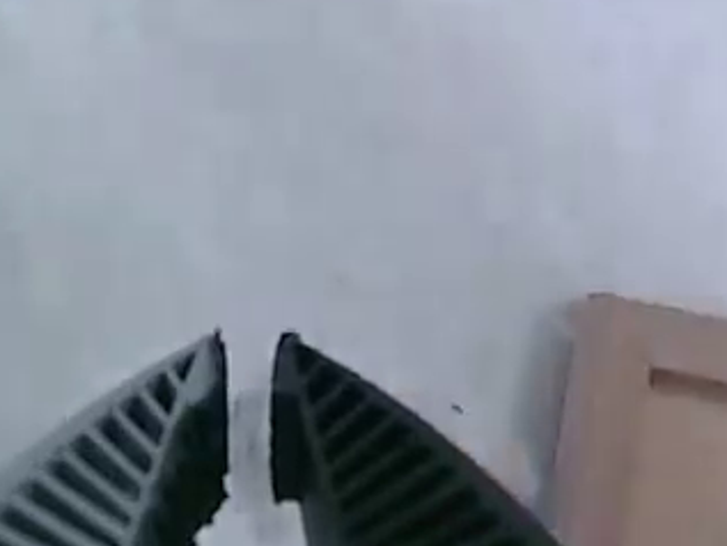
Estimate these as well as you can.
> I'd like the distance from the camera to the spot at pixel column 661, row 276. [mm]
178 millimetres
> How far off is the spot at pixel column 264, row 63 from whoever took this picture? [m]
0.166 metres
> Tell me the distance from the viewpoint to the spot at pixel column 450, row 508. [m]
0.101 metres
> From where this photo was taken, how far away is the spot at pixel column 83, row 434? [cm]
10.5 centimetres
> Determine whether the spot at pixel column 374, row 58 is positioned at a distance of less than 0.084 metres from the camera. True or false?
False
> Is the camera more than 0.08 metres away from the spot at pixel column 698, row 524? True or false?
True
